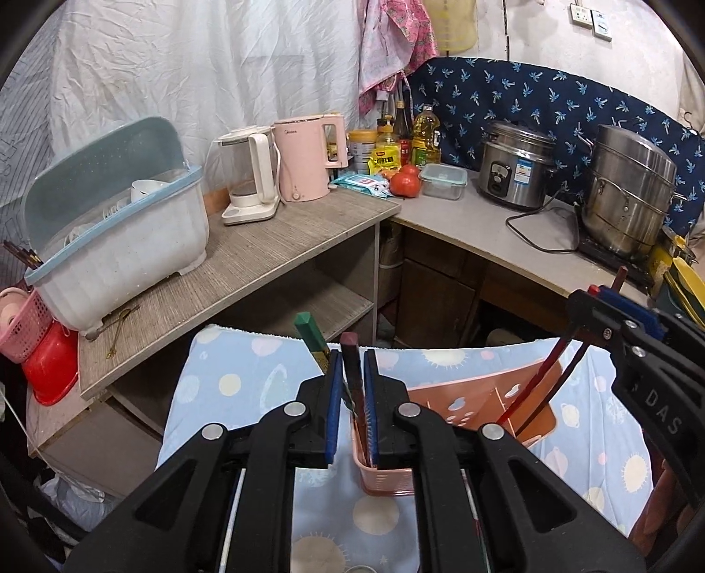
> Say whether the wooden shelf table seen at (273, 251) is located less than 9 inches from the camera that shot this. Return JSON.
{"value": false}
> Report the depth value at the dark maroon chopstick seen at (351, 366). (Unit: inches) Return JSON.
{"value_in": 5}
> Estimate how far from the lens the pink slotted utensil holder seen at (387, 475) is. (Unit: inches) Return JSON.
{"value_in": 6}
